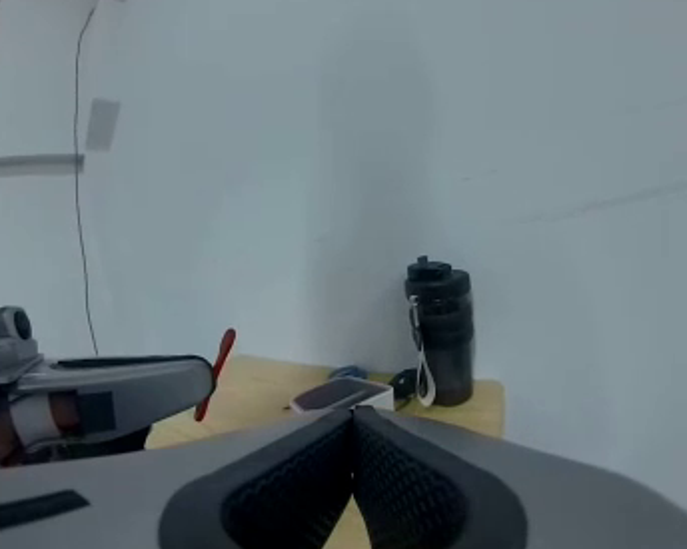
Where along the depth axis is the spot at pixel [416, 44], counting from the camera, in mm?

367 millimetres

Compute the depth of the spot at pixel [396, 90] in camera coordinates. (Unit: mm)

400 millimetres

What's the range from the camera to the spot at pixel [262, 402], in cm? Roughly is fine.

50 centimetres

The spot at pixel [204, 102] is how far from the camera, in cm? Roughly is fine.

62 centimetres

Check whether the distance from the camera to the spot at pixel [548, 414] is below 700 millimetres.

Yes

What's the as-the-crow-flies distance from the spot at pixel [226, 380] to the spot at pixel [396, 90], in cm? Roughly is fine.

62 centimetres

